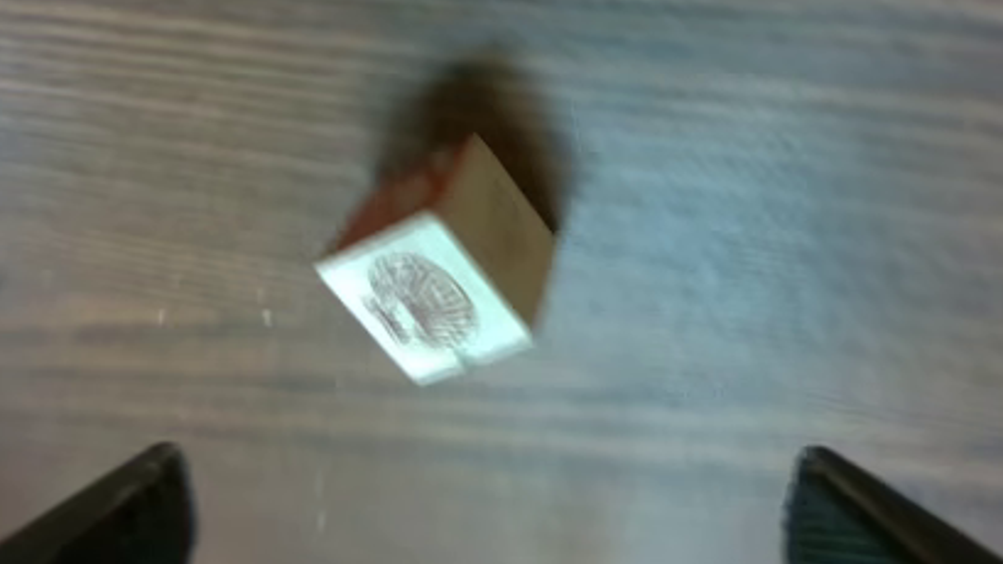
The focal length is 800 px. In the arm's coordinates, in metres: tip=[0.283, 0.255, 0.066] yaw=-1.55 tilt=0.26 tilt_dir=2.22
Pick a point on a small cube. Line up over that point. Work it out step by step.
Small cube: pixel (435, 263)
Where the gripper would land: (568, 176)
Offset right in the picture ~ -0.018 m
Offset up in the picture ~ -0.002 m
Picture right, in the arm's axes = (cos(yaw), sin(yaw)) = (cos(-1.55), sin(-1.55)) = (0.021, -1.000)
Picture up, in the arm's axes = (-sin(yaw), cos(yaw)) = (1.000, 0.021)
Move = offset right * picture right + offset up * picture up = -0.018 * (0.021, -1.000) + (-0.002) * (1.000, 0.021) = (-0.002, 0.018) m
Target = tip + move = (0.283, 0.255) + (-0.002, 0.018) = (0.281, 0.273) m
Length of the move = sqrt((-0.002)**2 + 0.018**2) = 0.018 m
Lined up to begin with (within 0.02 m)? 0.018 < 0.02, so yes
